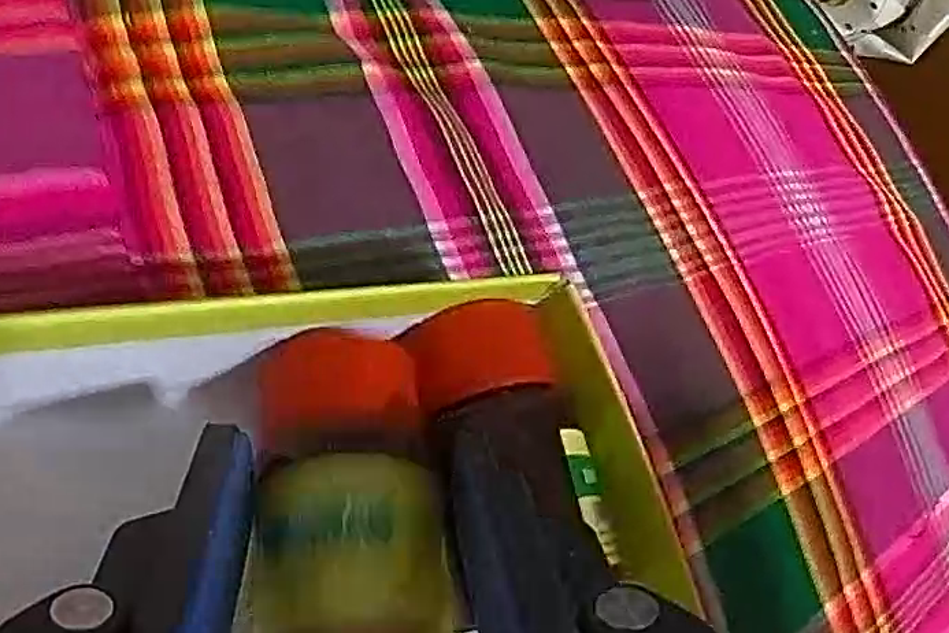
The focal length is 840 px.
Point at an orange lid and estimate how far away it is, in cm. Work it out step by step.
Position in the image: (488, 344)
Edges: (466, 305), (488, 393)
Size in pixels = √((488 − 466)² + (393 − 305)²) = 91 px
Physical size ≈ 1.6 cm
Depth = focal length × physical size / size in pixels = 840 × 1.6 / 91 = 14.8 cm
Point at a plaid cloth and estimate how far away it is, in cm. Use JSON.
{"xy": [192, 73], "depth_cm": 19.4}
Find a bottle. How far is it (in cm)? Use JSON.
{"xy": [351, 592], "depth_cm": 10.9}
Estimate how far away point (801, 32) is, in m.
0.349
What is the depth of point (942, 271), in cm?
29.6
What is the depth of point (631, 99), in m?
0.255
